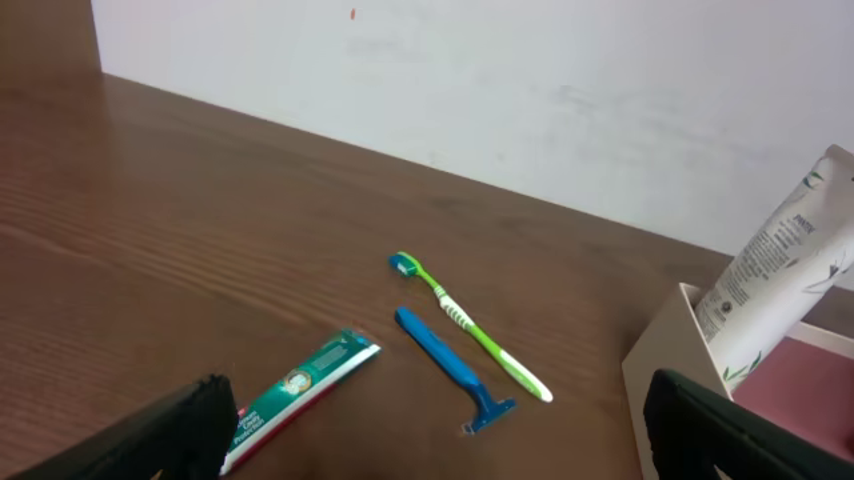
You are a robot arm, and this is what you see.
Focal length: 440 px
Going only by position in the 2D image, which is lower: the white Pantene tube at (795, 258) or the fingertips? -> The fingertips are lower in the 2D image.
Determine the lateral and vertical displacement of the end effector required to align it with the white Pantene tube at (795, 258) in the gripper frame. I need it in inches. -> The gripper should go 8.5in right and 1.9in down.
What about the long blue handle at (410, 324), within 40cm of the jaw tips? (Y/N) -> Y.
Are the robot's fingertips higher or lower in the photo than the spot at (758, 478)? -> The robot's fingertips are higher in the photo.
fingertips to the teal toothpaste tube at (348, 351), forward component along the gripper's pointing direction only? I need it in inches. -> 6.4in forward.
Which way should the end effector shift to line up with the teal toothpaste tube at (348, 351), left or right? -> Left, I think.
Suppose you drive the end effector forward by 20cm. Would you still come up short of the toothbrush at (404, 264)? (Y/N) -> Y.
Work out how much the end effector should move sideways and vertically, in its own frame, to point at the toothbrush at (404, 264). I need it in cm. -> Shift 2.4cm left and 12.2cm down.
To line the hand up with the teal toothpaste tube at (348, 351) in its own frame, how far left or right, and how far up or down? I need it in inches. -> Move the gripper 2.2in left and 4.9in down.
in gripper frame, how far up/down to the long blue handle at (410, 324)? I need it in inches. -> You'd move 5.2in down.
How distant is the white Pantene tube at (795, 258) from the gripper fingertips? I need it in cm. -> It's 27.0cm.
